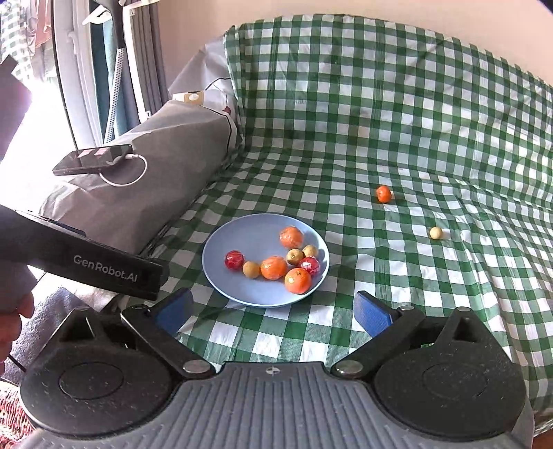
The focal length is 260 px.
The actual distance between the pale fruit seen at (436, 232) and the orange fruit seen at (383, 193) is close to 0.14 metres.
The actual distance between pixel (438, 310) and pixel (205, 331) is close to 0.34 metres.
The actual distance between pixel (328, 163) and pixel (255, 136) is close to 0.23 metres.
